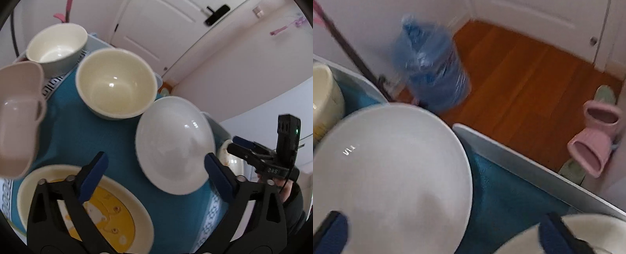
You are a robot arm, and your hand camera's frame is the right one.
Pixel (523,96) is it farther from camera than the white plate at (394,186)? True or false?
True.

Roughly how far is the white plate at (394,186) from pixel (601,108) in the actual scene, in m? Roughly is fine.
Looks like 0.50 meters.

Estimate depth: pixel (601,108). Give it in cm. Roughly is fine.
Close to 51 centimeters.

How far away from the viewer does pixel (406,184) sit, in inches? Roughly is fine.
Roughly 8 inches.

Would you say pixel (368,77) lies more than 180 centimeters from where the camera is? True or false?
False.

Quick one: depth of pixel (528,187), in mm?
Maybe 191 millimeters.

